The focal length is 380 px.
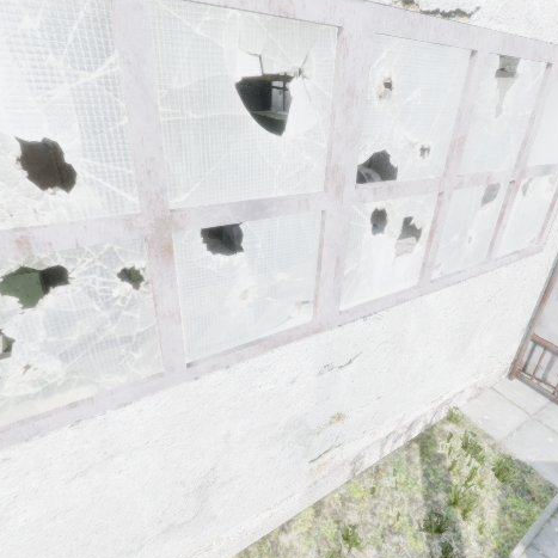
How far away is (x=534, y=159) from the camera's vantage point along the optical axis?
2859 cm

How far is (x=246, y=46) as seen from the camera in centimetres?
1946

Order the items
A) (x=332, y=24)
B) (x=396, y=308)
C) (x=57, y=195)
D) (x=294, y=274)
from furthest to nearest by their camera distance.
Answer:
(x=294, y=274) → (x=57, y=195) → (x=396, y=308) → (x=332, y=24)

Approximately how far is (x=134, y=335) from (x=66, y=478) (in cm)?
510

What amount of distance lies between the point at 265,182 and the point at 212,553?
864cm

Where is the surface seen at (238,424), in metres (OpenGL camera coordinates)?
(-0.34, -1.28, -3.40)

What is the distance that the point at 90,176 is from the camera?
315 inches

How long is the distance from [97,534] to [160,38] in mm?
19629

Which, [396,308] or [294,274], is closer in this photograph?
[396,308]

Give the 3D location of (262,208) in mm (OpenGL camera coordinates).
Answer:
(-100, 476, -2609)

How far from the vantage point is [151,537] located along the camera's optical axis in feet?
11.3

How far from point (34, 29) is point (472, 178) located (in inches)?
724

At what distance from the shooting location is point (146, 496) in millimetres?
3194

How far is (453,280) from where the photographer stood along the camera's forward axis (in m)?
4.36

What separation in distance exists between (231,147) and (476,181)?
323 inches

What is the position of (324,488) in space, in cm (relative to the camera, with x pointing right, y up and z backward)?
(60, -264, -480)

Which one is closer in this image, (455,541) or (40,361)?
(455,541)

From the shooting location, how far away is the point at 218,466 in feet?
11.5

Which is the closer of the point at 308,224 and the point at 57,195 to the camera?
the point at 57,195

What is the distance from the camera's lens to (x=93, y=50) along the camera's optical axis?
54.7 feet

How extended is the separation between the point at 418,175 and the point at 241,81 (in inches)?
468

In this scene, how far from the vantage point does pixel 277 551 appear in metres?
4.35

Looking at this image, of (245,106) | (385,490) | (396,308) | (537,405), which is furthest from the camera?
(245,106)
